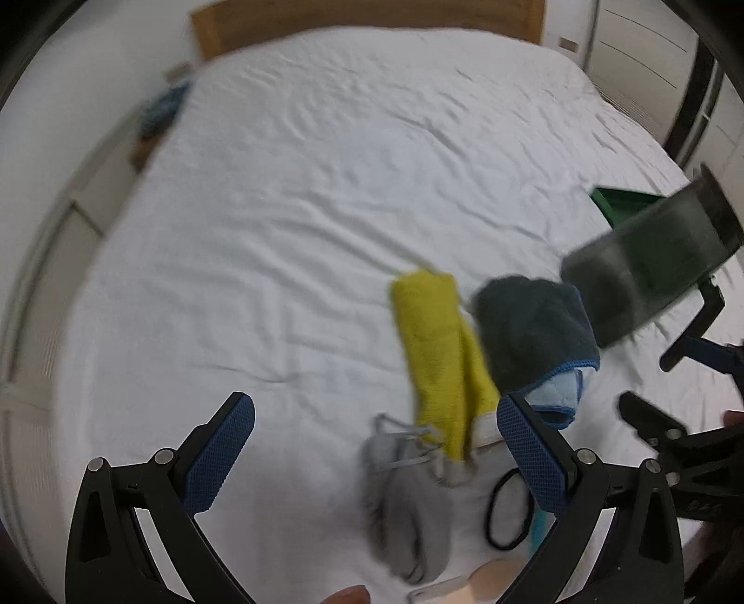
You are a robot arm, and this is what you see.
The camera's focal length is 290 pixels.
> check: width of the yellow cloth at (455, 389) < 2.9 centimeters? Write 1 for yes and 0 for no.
0
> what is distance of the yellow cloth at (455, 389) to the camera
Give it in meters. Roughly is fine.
0.22 meters.
